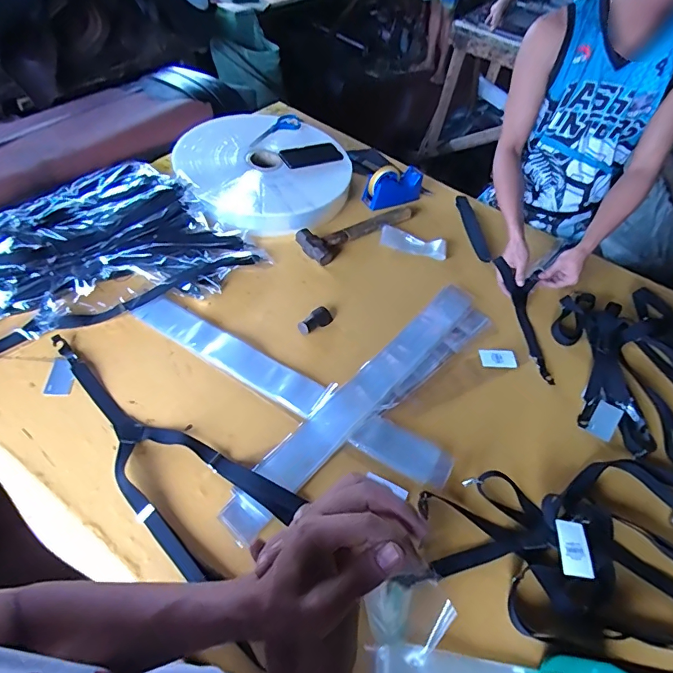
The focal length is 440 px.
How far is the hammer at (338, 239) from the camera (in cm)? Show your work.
Edge pixels: (295, 240), (415, 212)
True size parallel to the image plane ≈ 30.8 cm
Size in the image = √((415 - 295)² + (240 - 212)²) = 123 px
Depth = focal length × true size / size in the image = 440 × 30.8 / 123 = 110.2 cm
